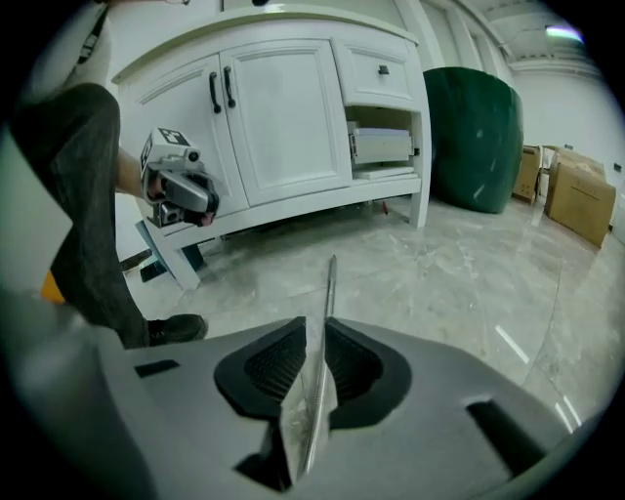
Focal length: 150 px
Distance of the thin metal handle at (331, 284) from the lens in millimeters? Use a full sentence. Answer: From where the picture was taken, the thin metal handle at (331, 284) is about 355 mm away.
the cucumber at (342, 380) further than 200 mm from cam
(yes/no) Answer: The camera can't see the cucumber from here.
